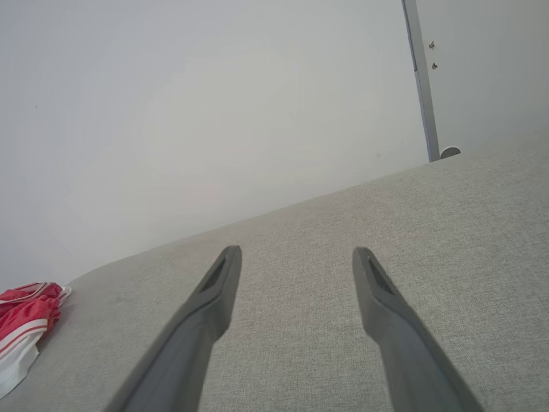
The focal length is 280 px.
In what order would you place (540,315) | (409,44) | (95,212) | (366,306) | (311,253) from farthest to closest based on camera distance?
1. (95,212)
2. (409,44)
3. (311,253)
4. (540,315)
5. (366,306)

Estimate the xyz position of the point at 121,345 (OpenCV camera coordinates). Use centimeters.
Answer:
(-17.0, 15.6, 32.6)

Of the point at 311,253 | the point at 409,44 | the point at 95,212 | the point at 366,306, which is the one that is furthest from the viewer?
the point at 95,212

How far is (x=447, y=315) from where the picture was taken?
0.19 meters

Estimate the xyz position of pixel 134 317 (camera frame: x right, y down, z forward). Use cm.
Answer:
(-17.3, 13.9, 36.3)

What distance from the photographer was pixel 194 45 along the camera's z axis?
53.8cm

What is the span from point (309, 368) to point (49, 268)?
1.01m

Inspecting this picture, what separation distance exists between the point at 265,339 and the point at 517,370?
175 mm

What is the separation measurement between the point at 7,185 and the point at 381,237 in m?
0.94

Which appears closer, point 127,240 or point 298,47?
point 298,47

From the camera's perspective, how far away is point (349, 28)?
1.587 feet

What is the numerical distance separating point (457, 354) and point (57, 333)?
20.28 inches

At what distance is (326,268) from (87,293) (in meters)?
0.46

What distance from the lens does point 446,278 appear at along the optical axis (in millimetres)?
215

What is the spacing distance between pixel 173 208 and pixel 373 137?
1.640 feet

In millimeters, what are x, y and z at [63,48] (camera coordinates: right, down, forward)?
(-420, -312, 576)

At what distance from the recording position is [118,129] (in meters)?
0.64

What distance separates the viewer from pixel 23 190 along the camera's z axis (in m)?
0.77

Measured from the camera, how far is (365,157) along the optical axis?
0.59 metres

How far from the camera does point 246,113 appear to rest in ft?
1.92

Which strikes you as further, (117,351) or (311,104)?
(311,104)

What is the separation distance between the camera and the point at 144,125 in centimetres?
63.0

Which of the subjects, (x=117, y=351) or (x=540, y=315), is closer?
(x=540, y=315)
